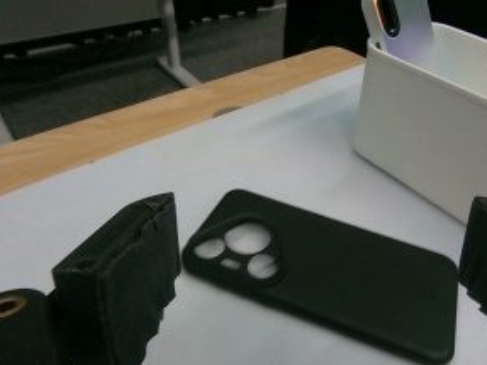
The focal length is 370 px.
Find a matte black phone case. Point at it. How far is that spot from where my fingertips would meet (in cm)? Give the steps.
Where the fingertips would meet: pixel (318, 228), depth: about 11.4 cm
Matte black phone case: pixel (360, 282), depth: about 21.9 cm
Forward = object depth - fingertip depth = 21.9 - 11.4 = 10.5 cm
Right of the fingertips: about 3.4 cm
Down from the fingertips: about 3.9 cm
Straight-line distance = sqrt(forward^2 + right^2 + down^2) = sqrt(10.5^2 + 3.4^2 + 3.9^2) = 11.7 cm
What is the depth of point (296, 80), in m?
0.463
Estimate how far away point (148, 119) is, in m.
0.375
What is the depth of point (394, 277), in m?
0.223
